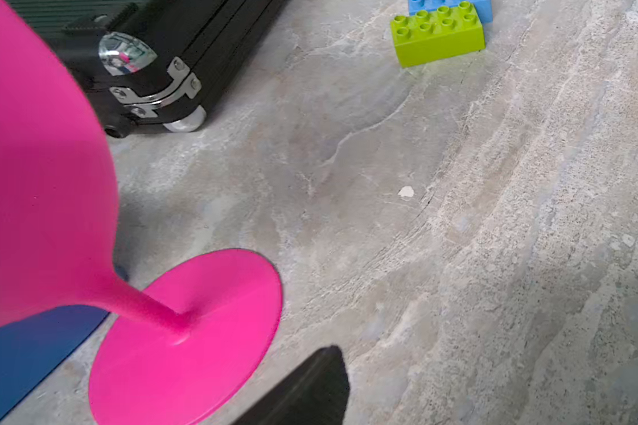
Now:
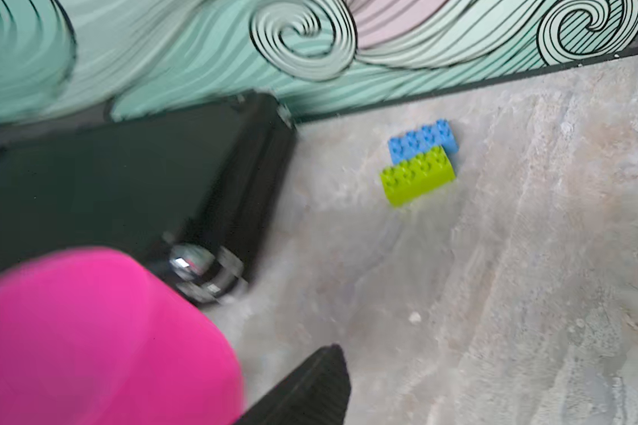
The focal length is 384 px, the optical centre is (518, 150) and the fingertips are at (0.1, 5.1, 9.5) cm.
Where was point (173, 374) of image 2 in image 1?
out of view
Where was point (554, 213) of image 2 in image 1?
[606, 106]
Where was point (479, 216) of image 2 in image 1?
[508, 93]
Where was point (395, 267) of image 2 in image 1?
[391, 132]
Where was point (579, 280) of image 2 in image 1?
[632, 189]
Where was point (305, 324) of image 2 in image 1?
[267, 173]
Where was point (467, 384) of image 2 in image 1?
[462, 285]
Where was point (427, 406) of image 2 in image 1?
[403, 301]
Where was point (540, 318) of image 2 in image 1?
[573, 224]
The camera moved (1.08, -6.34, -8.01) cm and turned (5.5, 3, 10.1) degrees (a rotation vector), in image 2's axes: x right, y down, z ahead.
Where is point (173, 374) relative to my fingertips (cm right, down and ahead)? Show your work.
In image 1: out of view, so can't triangulate
Depth by eye ≈ 14.4 cm
Right of the camera ≈ -13.0 cm
Down from the camera ≈ 7.8 cm
From the fingertips = (right, down, depth) − fingertips = (-13.0, 7.8, 14.4) − (0.1, 5.1, 9.5) = (-13.1, 2.7, 4.9) cm
Between the fingers? no
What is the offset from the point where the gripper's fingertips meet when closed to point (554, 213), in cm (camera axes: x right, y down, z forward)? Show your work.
In image 1: (606, 106)
Lens distortion: small, but non-square pixels can throw off triangulation
Depth by eye ≈ 33.9 cm
Right of the camera ≈ 3.1 cm
Down from the camera ≈ 5.1 cm
From the fingertips = (right, down, depth) − fingertips = (3.1, 5.1, 33.9) − (0.1, 5.1, 9.5) = (3.0, 0.0, 24.4) cm
Between the fingers? no
